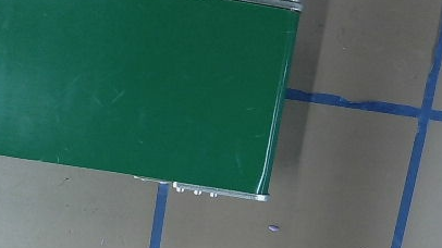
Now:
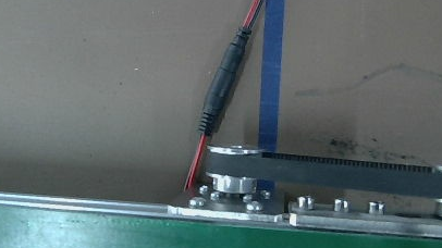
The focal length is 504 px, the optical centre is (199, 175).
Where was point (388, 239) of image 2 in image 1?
[250, 5]
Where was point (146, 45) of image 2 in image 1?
out of view
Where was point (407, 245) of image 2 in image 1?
[259, 9]
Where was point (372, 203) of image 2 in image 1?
out of view
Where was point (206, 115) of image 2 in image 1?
out of view
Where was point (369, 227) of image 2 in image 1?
out of view
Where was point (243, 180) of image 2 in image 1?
out of view
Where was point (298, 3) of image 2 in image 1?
out of view
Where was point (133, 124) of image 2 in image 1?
out of view
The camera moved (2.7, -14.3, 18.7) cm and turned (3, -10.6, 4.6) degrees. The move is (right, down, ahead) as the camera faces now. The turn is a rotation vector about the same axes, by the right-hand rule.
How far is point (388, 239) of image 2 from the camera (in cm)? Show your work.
Match in image 1: (250, 5)
Lens distortion: small
Corrected for the turn = (250, 5) rotated by (-3, 10.6, -4.6) degrees = (332, 21)
Disparity in y = 21 - 239 = -218 px
Pixels from centre = 21 - 175 = -154 px
Depth = (focal length × move down - pixels from centre × move ahead) / disparity = (504 × (-14.3) - (-154) × 18.7) / (-218) = (-7207.2 - (-2879.8)) / (-218) = -4327.4 / (-218) = 19.9 cm
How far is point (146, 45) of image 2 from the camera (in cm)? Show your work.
Match in image 1: out of view, so can't triangulate
Estimated depth ≈ 27.7 cm
